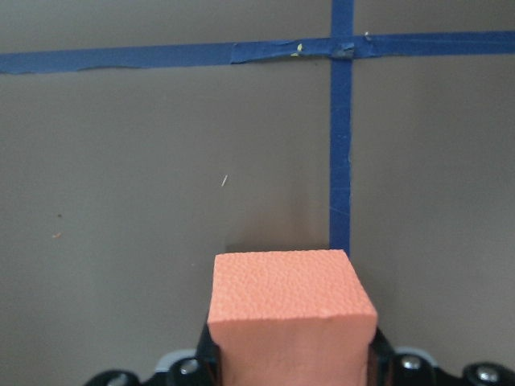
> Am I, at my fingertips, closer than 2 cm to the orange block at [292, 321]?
no
